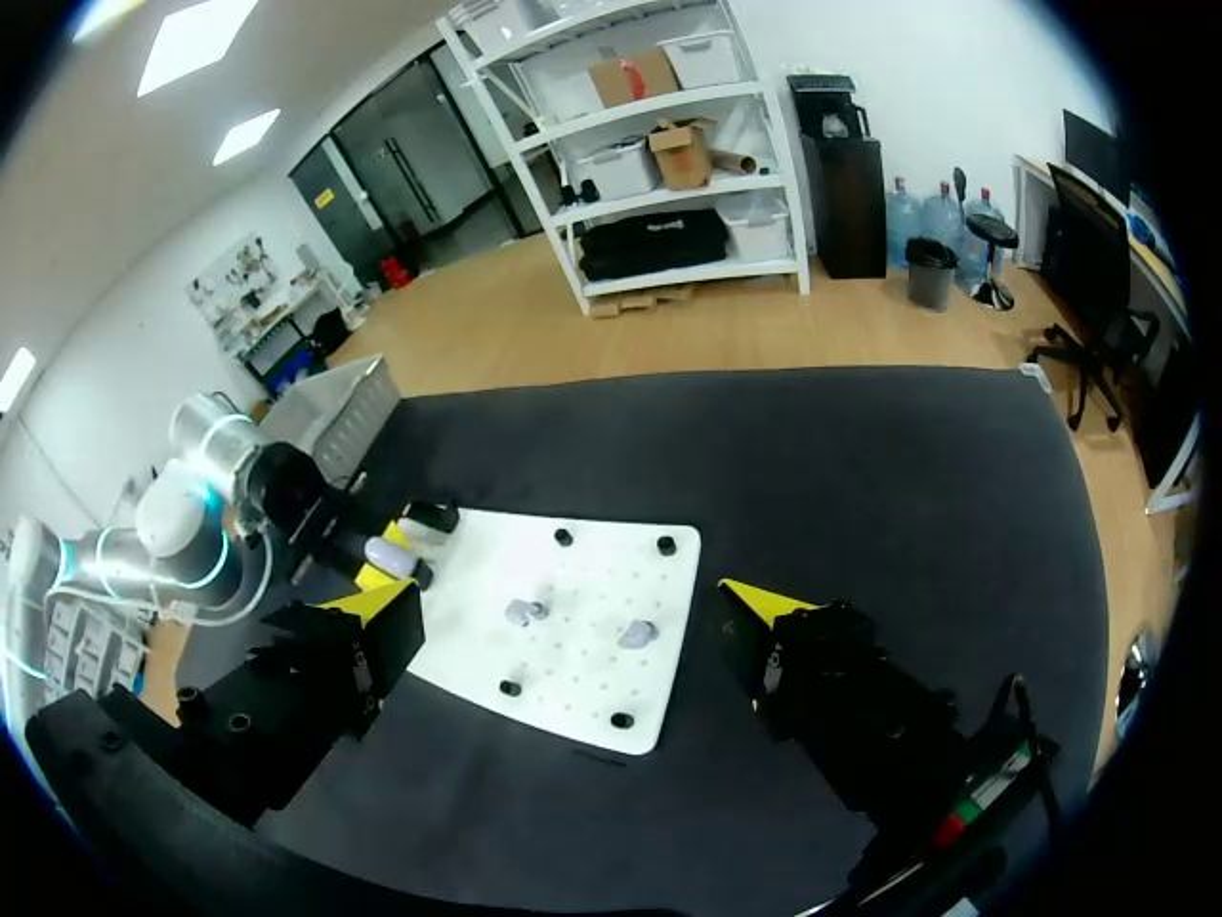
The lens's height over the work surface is 258 millimetres.
